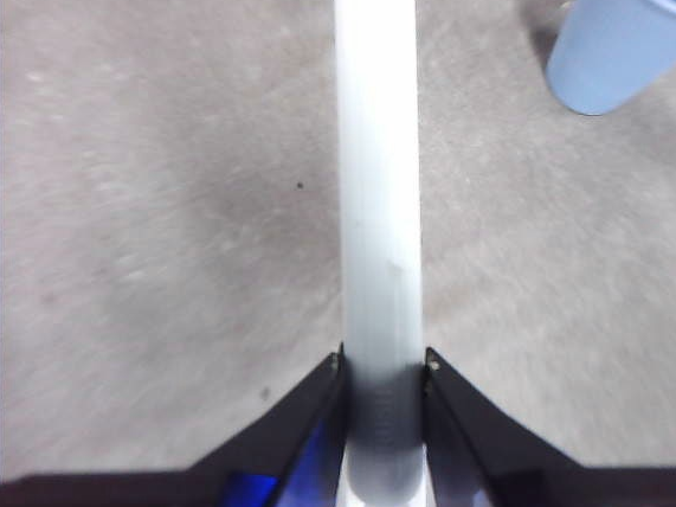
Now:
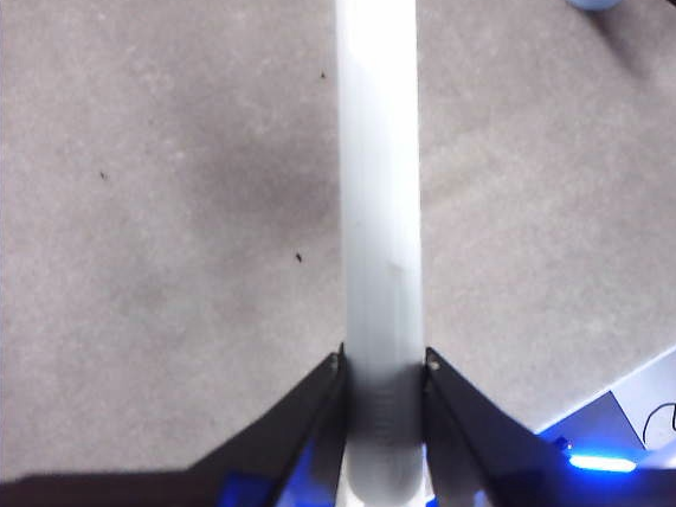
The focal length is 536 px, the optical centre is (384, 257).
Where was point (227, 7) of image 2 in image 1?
[199, 109]
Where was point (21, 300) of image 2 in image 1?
out of view
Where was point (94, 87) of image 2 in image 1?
[45, 197]
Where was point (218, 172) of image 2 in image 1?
[179, 295]
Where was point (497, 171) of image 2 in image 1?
[489, 292]
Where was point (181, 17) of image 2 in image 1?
[147, 119]
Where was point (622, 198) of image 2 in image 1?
[625, 324]
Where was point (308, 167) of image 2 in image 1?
[280, 289]
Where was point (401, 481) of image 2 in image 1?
moved
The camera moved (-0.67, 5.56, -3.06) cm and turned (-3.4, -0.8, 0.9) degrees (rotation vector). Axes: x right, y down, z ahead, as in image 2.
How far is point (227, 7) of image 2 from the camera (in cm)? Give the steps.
Same point in image 1: (199, 109)
Lens distortion: small
With the camera's turn undone = (199, 109) rotated by (3.4, 0.8, -0.9) degrees = (201, 78)
Shift in y = 78 - 7 = 71 px
Pixels from centre = 78 - 257 = -179 px
Depth = (focal length × move down - pixels from centre × move ahead) / shift = (536 × 5.56 - (-179) × (-3.06)) / 71 = (2980.16 - 547.74) / 71 = 2432.42 / 71 = 34.3 cm
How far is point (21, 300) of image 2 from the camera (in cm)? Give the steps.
Same point in image 1: out of view, so can't triangulate
Depth ≈ 29.5 cm
